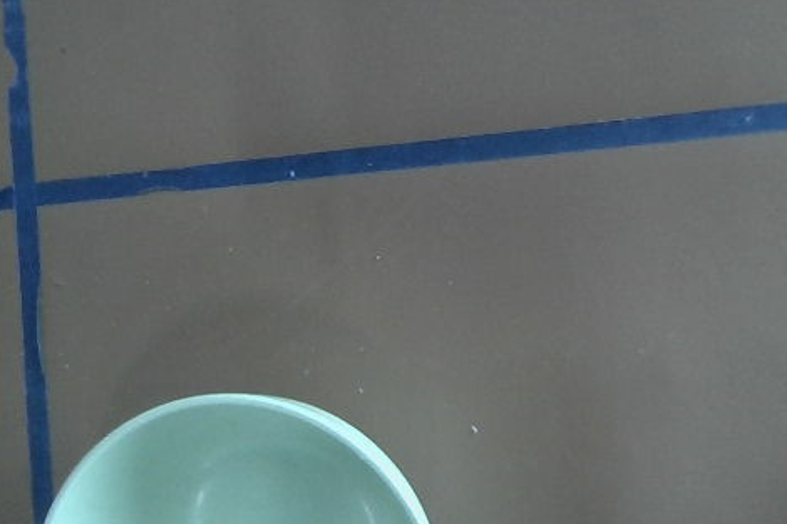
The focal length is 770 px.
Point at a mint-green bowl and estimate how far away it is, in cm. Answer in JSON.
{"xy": [223, 508], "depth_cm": 29.4}
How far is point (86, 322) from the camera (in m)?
0.307
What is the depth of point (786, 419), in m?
0.270
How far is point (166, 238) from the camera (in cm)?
30.3
